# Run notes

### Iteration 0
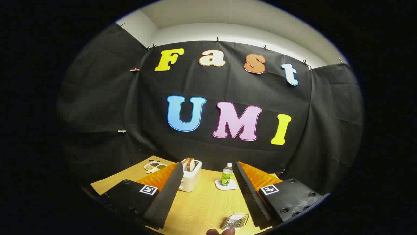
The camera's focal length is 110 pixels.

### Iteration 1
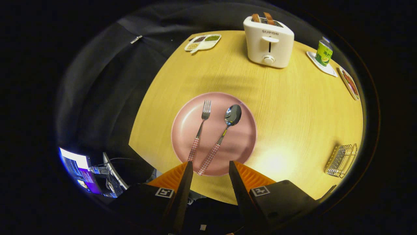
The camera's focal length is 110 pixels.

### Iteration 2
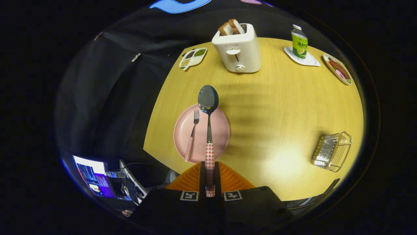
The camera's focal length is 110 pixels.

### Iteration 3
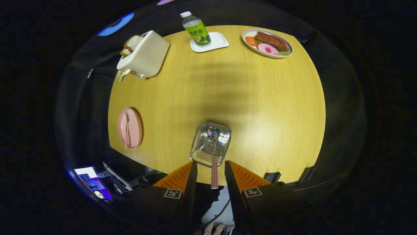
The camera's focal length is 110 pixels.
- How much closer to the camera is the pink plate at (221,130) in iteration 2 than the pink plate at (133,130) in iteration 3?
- 86 mm.
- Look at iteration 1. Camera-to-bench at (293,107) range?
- About 214 mm.
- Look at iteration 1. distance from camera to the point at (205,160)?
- About 244 mm.
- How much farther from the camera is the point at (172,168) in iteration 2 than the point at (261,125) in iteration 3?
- 113 mm.
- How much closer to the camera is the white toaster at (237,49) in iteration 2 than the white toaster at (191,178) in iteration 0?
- 279 mm.
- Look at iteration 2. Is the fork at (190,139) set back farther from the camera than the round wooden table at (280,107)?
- Yes.
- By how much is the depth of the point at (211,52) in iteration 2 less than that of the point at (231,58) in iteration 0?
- 358 mm.
